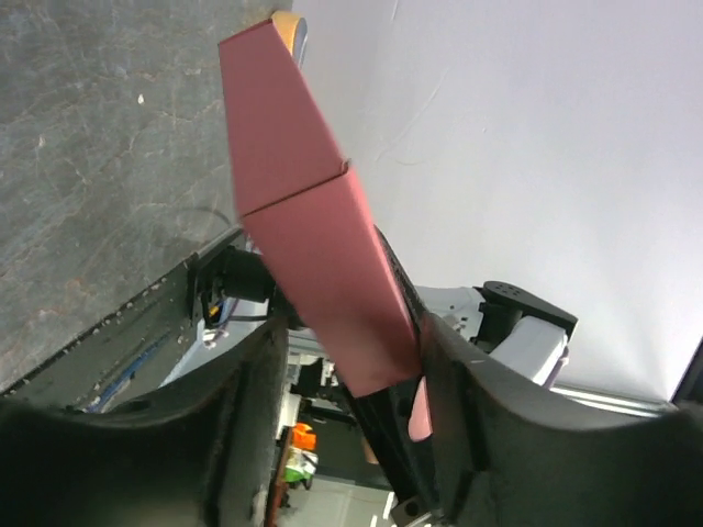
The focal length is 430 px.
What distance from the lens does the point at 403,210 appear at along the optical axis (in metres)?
0.834

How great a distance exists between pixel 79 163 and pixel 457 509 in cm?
25.9

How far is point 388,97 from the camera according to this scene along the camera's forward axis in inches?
29.80

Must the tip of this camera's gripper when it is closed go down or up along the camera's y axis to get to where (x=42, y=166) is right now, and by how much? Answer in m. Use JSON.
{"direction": "up", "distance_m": 0.069}

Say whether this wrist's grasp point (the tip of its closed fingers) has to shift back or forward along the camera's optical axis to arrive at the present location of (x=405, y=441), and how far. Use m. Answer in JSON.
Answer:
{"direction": "forward", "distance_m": 0.038}

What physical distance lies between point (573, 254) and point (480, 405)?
0.876 metres

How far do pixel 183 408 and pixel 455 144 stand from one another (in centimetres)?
78.2

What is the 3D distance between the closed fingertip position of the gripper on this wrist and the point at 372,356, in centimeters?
1.8

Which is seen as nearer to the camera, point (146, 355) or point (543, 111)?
point (146, 355)

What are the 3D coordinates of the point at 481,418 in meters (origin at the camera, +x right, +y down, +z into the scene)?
(0.021, 0.027, 0.075)

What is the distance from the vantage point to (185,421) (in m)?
0.063

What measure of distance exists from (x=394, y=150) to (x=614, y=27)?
1.343ft

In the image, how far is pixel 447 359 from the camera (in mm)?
102

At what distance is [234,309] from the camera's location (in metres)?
0.645

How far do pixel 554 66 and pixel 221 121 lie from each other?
1.910ft

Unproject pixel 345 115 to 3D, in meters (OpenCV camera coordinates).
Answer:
(-0.023, -0.266, 0.768)

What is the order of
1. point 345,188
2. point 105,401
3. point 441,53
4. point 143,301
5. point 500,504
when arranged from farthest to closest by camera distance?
point 441,53
point 143,301
point 105,401
point 345,188
point 500,504

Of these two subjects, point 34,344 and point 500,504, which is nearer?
point 500,504

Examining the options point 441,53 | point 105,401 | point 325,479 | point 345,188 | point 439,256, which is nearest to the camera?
point 345,188

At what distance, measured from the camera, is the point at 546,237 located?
0.843 metres

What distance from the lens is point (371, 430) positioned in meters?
0.217

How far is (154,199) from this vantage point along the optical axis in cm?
34.3

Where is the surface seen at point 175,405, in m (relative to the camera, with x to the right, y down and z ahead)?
(-0.030, 0.023, 0.071)

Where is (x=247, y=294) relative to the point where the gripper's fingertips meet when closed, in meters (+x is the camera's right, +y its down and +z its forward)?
(-0.135, 0.018, 0.387)

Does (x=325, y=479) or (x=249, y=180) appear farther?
(x=325, y=479)

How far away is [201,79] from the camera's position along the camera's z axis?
1.267 feet

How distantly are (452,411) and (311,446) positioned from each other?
3976mm
